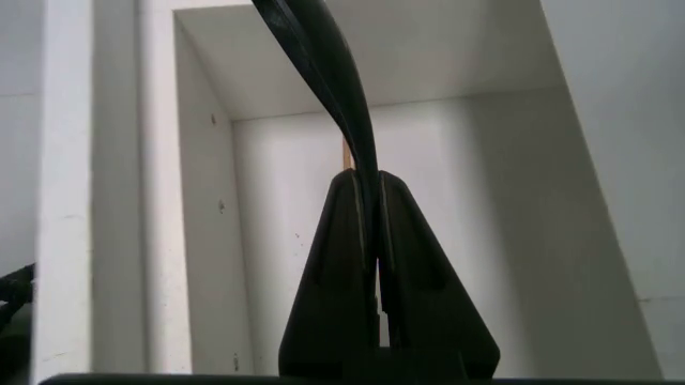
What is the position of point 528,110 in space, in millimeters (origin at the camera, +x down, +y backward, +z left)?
(-74, -311, -168)

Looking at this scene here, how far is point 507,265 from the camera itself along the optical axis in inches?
10.92

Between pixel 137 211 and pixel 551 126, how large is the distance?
32.3cm

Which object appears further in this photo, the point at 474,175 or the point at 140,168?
the point at 474,175

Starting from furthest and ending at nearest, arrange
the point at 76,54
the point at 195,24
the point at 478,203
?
1. the point at 478,203
2. the point at 195,24
3. the point at 76,54

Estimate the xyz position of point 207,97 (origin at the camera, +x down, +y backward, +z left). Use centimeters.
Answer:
(-6.6, -24.0, 9.3)

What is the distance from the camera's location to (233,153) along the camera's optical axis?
0.31 metres

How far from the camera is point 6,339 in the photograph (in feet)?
1.24

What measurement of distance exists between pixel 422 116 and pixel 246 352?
243 mm

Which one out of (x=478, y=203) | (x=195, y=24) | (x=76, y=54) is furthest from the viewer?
(x=478, y=203)

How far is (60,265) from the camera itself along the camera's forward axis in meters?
0.12

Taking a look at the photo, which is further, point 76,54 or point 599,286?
point 599,286

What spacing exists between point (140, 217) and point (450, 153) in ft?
0.80

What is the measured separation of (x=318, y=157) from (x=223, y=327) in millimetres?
158

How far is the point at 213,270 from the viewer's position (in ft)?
0.66

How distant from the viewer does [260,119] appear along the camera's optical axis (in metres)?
0.31

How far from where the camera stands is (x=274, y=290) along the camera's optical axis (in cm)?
27.7

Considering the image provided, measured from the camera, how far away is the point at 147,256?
0.509 ft

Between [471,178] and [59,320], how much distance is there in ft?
0.92

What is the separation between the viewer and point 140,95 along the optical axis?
177 mm

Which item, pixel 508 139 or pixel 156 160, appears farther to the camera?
pixel 508 139

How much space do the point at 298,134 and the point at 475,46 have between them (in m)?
0.16

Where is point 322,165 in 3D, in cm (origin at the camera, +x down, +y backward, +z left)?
(-2.3, -30.3, 1.6)
